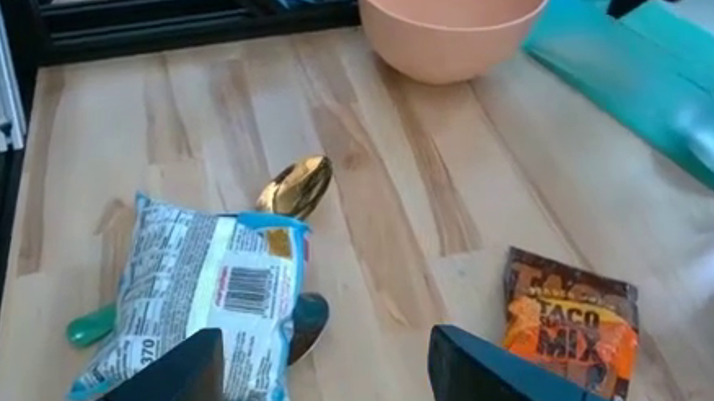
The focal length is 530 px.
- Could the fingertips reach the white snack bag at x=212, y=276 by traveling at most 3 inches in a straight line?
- No
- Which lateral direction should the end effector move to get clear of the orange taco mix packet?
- Left
